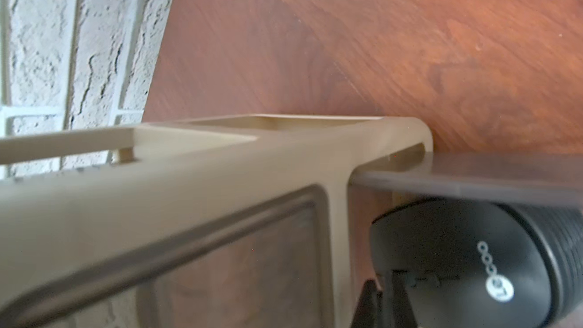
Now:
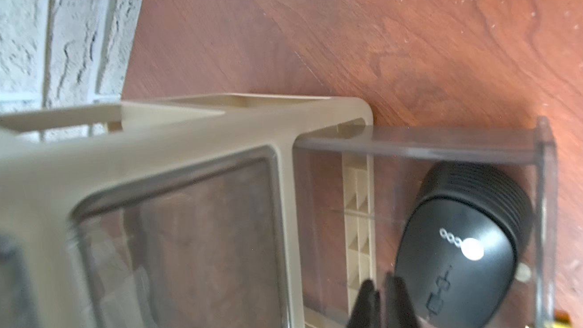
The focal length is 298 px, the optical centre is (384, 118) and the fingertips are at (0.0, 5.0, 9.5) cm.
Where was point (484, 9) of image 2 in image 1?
out of view
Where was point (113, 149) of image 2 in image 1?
[76, 204]
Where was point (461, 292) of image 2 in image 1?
out of view
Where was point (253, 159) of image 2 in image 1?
[298, 204]
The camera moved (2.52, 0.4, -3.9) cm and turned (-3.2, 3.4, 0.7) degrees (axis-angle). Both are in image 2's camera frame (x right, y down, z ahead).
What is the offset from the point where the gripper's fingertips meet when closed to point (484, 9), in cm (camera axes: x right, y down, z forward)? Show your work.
Same point in image 1: out of view, so can't triangulate
Depth by eye ≈ 16.8 cm
Right of the camera ≈ 5.6 cm
Down from the camera ≈ -5.7 cm
From the fingertips = (right, down, depth) − fingertips = (5.6, -5.7, 16.8) − (0.0, 5.0, 9.5) = (5.6, -10.7, 7.3) cm
Between the fingers? no
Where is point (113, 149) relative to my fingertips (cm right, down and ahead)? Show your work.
Same point in image 1: (76, 204)
Lens distortion: small
Without the rotation = (76, 204) rotated by (3.2, -3.4, -0.7) degrees = (43, 195)
Parallax in x = 43 − 113 = -70 px
Pixels from centre = 43 − 384 = -341 px
Depth = (focal length × move right − pixels from centre × move ahead) / parallax = (298 × 2.52 − (-341) × (-3.9)) / (-70) = (750.96 − 1329.9) / (-70) = -578.94 / (-70) = 8.3 cm
Right of the camera = (x − centre x) × depth / focal length = (113 − 384) × 8.3 / 298 = -7.5 cm
Down from the camera = (y − centre y) × depth / focal length = (149 − 118) × 8.3 / 298 = 0.9 cm
From the fingertips = (right, down, depth) − fingertips = (-7.5, 0.9, 8.3) − (0.0, 5.0, 9.5) = (-7.5, -4.1, -1.2) cm
Between the fingers? no
